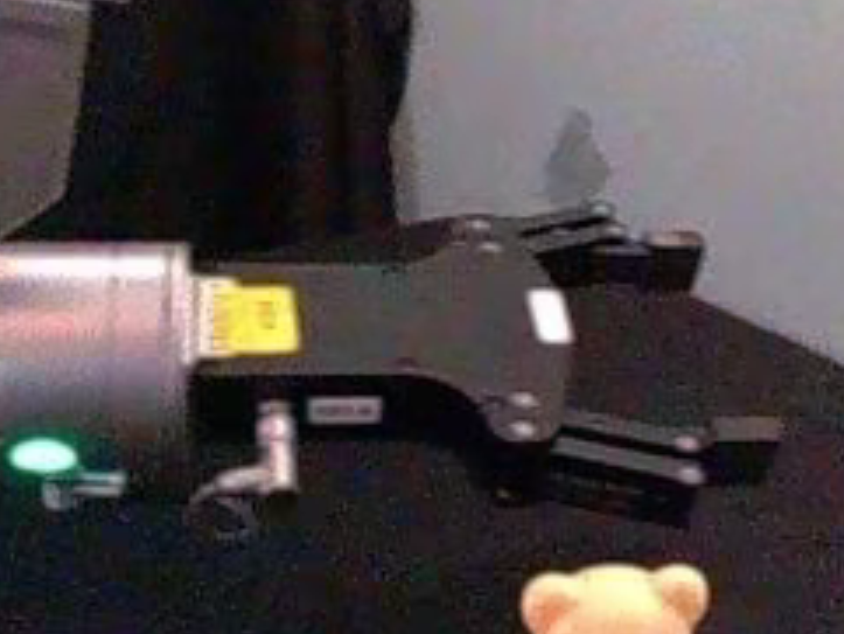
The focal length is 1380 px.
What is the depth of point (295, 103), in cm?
97.5
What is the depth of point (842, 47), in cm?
64.7
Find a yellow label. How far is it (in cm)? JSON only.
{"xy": [250, 317], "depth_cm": 35.2}
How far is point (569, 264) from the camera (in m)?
0.404
